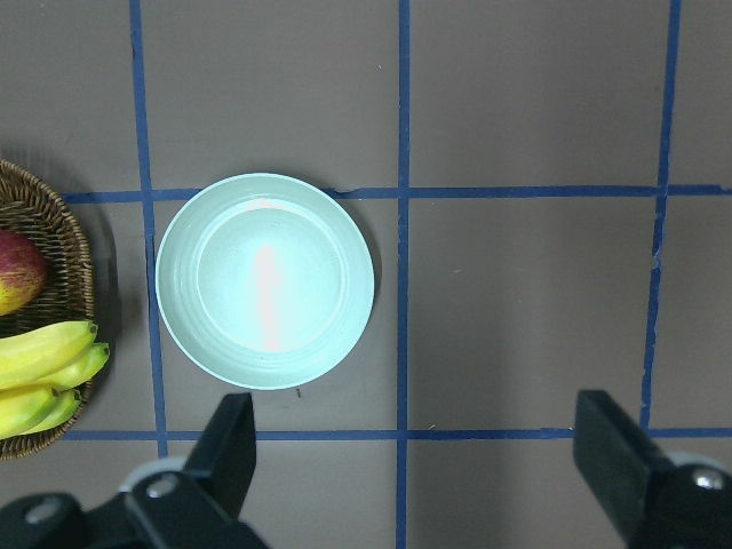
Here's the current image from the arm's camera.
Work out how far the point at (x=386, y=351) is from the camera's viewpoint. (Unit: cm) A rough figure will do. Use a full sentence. From where the picture was taken, the point at (x=386, y=351) is about 52 centimetres away.
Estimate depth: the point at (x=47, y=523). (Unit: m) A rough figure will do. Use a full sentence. The point at (x=47, y=523) sits 0.09 metres from the camera.
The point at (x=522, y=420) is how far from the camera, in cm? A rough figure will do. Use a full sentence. Seen from the camera, the point at (x=522, y=420) lies at a depth of 53 centimetres.
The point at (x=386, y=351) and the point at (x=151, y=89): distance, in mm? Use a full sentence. The actual distance between the point at (x=386, y=351) and the point at (x=151, y=89) is close to 323 millimetres.
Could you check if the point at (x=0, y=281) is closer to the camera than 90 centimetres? yep
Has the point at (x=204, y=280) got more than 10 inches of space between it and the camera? yep
